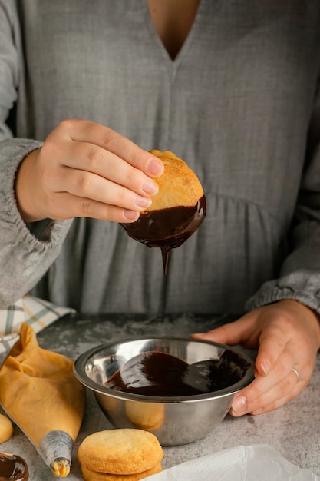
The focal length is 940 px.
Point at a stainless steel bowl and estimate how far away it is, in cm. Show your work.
Position in the image: (163, 409)
Edge pixels: (76, 376), (248, 384)
Size in pixels = sqrt((248 - 76)^2 + (384 - 376)^2) = 172 px
True size ≈ 15.7 cm
Distance = focal length * true size / size in pixels = 940 * 15.7 / 172 = 85.8 cm
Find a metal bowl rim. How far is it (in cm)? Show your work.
Position in the image: (160, 399)
Edge pixels: (74, 369), (253, 377)
Size in pixels = sqrt((253 - 74)^2 + (377 - 369)^2) = 179 px
True size ≈ 16.4 cm
Distance = focal length * true size / size in pixels = 940 * 16.4 / 179 = 86.1 cm
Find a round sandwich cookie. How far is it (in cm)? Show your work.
Position in the image: (120, 451)
Edge pixels: (77, 452), (163, 451)
Size in pixels = sqrt((163 - 77)^2 + (452 - 451)^2) = 86 px
True size ≈ 7.3 cm
Distance = focal length * true size / size in pixels = 940 * 7.3 / 86 = 79.8 cm
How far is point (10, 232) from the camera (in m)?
0.986
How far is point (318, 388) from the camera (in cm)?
100.1
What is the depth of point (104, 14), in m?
1.185
